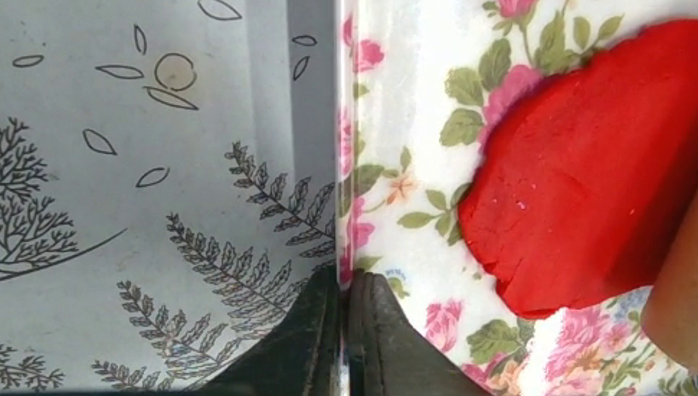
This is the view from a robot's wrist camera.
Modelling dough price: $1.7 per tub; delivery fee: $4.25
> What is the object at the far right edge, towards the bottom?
It is a smooth, rounded tan object that looks like the end of a rolling pin.
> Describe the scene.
A flattened piece of red dough lies on a white surface printed with pink flowers and green leaves, with a rounded tan object resting against it. To the left is a grey surface with dark drawings of ferns and leaves. Dark gripper tips reach in from the bottom of the picture.
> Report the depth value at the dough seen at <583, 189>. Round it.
17 cm
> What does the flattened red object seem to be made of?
Dough
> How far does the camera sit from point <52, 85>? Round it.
11 cm
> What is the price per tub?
The modelling dough costs $1.7 per tub.
